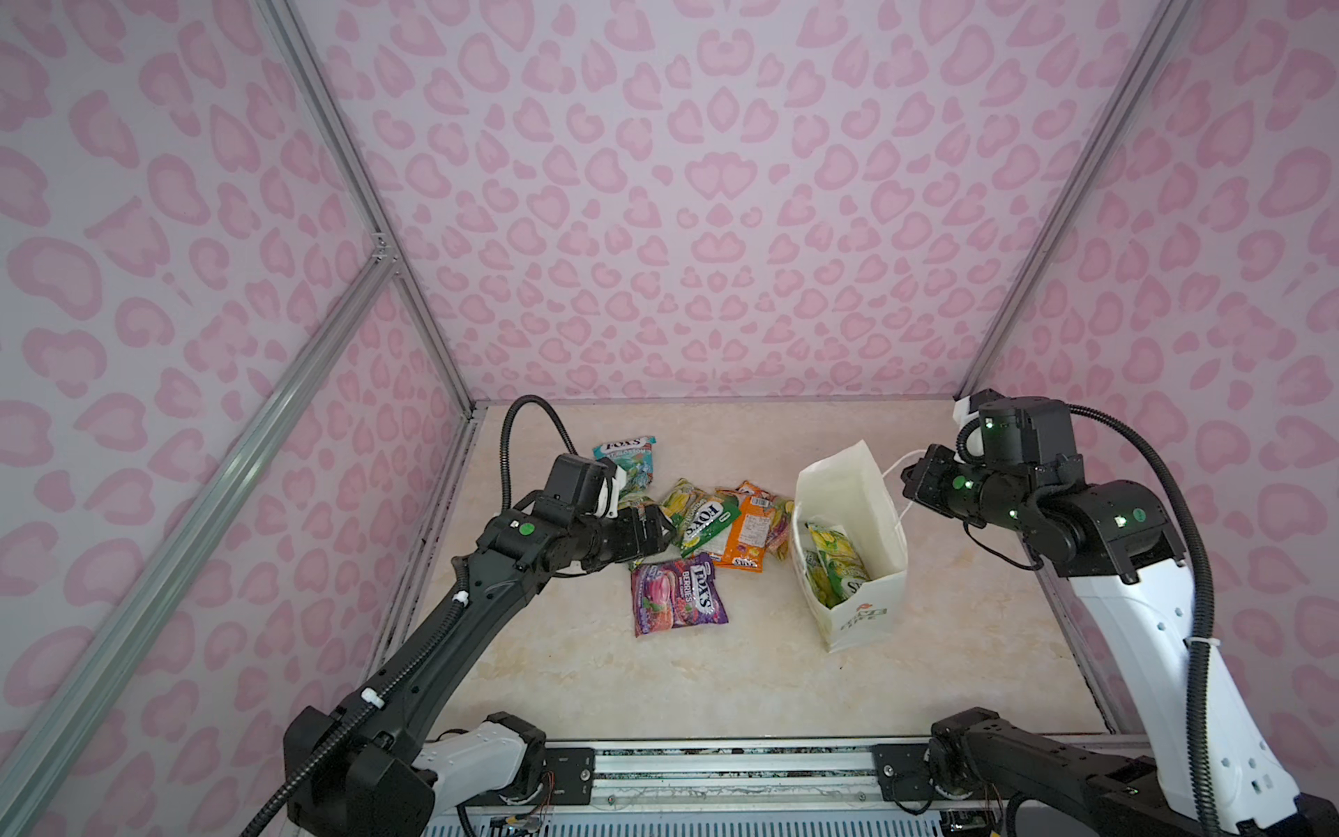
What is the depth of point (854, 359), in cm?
118.8
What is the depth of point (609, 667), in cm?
84.8
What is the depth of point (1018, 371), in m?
1.087
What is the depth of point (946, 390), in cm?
127.0
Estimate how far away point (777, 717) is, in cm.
80.5
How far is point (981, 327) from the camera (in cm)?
112.6
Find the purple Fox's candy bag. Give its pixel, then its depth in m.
(667, 593), 0.888 m
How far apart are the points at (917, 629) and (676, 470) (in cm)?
53.5
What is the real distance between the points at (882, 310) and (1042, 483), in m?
0.715
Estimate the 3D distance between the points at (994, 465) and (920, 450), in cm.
68.8
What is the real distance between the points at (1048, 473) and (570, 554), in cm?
46.7
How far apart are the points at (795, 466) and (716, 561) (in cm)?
29.0
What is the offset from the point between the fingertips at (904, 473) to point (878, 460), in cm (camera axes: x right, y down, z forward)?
-1.1, -1.5, 6.2
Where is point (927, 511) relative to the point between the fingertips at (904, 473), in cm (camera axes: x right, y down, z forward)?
-0.4, 4.0, -7.5
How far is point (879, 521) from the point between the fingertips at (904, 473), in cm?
9.7
